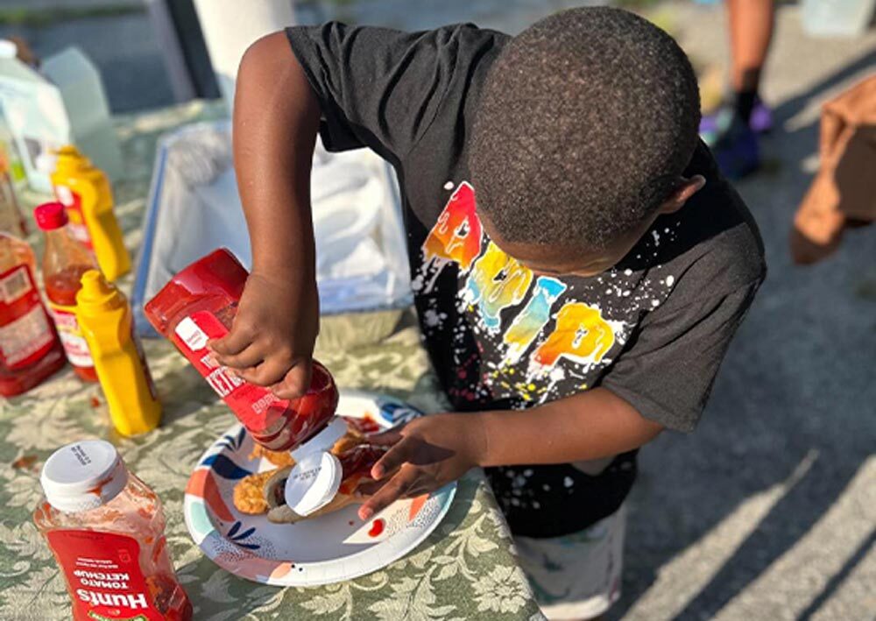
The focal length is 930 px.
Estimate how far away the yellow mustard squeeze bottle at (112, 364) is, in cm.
118.4
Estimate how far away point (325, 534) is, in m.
1.07
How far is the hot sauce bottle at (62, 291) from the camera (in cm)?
128.4
